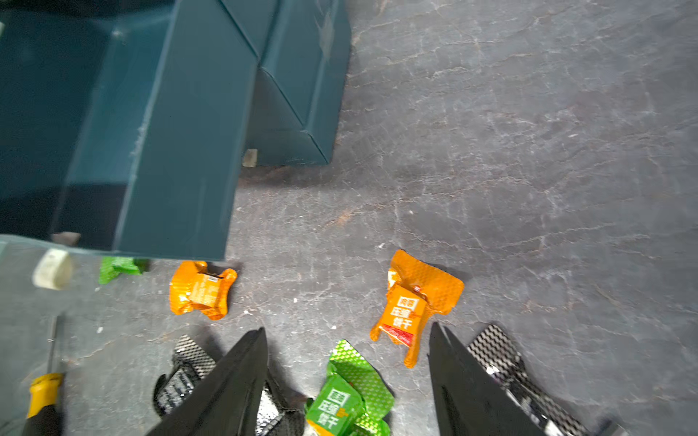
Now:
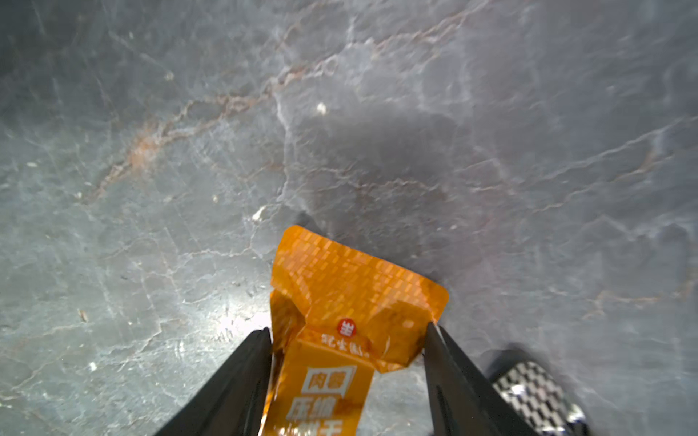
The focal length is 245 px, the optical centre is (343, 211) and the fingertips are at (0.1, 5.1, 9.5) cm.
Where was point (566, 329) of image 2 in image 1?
[514, 317]
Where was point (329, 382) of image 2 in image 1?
[408, 303]
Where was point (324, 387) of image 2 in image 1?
[406, 305]
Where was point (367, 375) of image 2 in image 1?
[423, 305]
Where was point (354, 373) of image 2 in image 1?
[417, 302]
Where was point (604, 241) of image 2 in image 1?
[526, 277]
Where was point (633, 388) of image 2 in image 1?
[553, 355]
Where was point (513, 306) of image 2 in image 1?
[488, 301]
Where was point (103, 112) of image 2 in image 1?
[332, 203]
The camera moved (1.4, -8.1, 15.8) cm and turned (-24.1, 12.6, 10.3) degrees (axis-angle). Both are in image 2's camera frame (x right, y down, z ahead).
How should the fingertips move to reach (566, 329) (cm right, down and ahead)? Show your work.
Match in image 1: (514, 317)
Lens distortion: small
Corrected for the turn = (514, 317) rotated by (24.1, -12.6, -10.3) degrees = (441, 181)
Shift in y = 181 − 329 = -148 px
Pixels from centre = 181 − 211 = -30 px
Depth = (focal length × move down − pixels from centre × move ahead) ÷ shift = (245 × (-8.1) − (-30) × 15.8) ÷ (-148) = (-1984.5 − (-474)) ÷ (-148) = -1510.5 ÷ (-148) = 10.2 cm
Right of the camera ≈ 9.3 cm
Down from the camera ≈ 4.6 cm
From the fingertips = (right, down, depth) − fingertips = (9.3, 4.6, 10.2) − (0.1, 5.1, 9.5) = (9.2, -0.5, 0.7) cm
Would the fingertips close on that exact spot? no
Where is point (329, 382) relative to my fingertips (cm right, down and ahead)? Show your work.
Match in image 1: (408, 303)
Lens distortion: small
Corrected for the turn = (408, 303) rotated by (24.1, -12.6, -10.3) degrees = (355, 188)
Shift in y = 188 − 382 = -194 px
Pixels from centre = 188 − 211 = -23 px
Depth = (focal length × move down − pixels from centre × move ahead) ÷ shift = (245 × (-8.1) − (-23) × 15.8) ÷ (-194) = (-1984.5 − (-363.4)) ÷ (-194) = -1621.1 ÷ (-194) = 8.4 cm
Right of the camera ≈ -0.5 cm
Down from the camera ≈ 5.5 cm
From the fingertips = (right, down, depth) − fingertips = (-0.5, 5.5, 8.4) − (0.1, 5.1, 9.5) = (-0.6, 0.4, -1.1) cm
Would the fingertips close on that exact spot? yes
